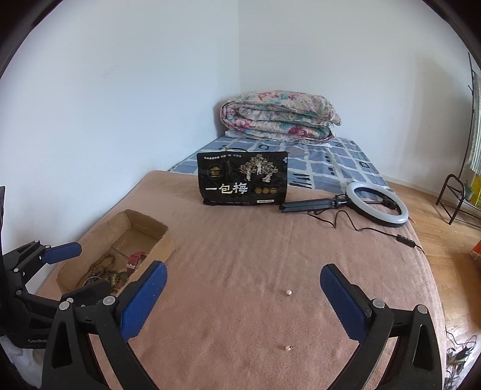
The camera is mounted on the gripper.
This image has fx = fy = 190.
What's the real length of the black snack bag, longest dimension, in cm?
23.3 cm.
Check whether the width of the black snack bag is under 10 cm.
No.
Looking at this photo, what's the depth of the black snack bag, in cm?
48.2 cm.
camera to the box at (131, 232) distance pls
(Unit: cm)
41.1 cm.
